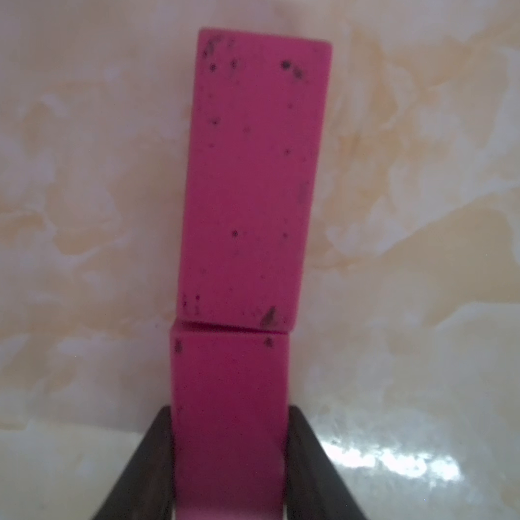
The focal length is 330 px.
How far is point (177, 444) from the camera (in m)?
0.08
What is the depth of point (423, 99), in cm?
8.2
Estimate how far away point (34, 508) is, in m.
0.10
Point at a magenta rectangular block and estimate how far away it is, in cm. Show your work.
Position in the image: (228, 366)
Edge pixels: (172, 427), (286, 427)
Size in pixels = 286 - 172 = 114 px
Physical size: about 2.7 cm
Depth = focal length * physical size / size in pixels = 330 * 2.7 / 114 = 7.8 cm
